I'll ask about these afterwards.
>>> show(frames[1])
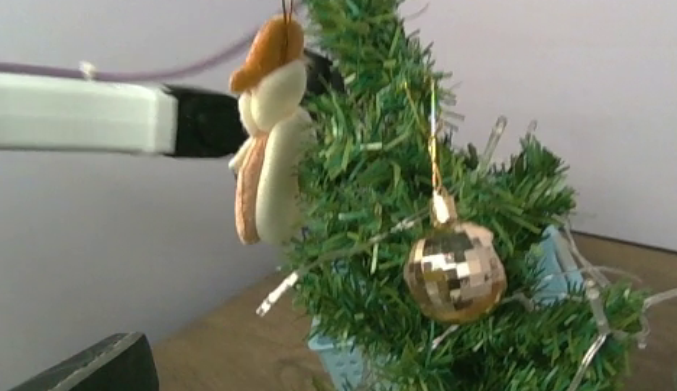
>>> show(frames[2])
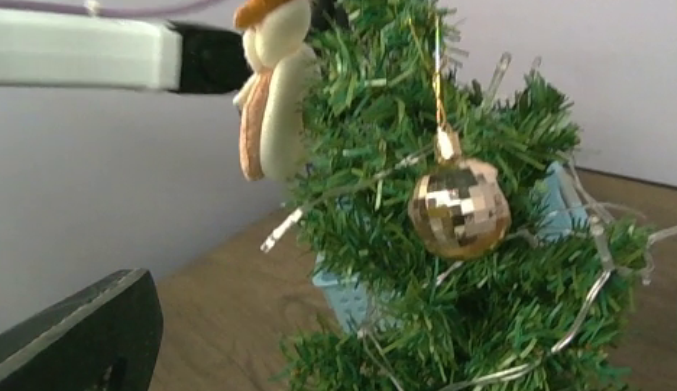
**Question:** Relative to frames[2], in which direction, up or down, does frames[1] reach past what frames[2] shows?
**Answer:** up

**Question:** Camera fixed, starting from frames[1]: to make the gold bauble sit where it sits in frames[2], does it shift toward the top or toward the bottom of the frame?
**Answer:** toward the top

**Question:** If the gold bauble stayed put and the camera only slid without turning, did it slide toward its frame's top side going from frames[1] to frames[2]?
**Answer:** no

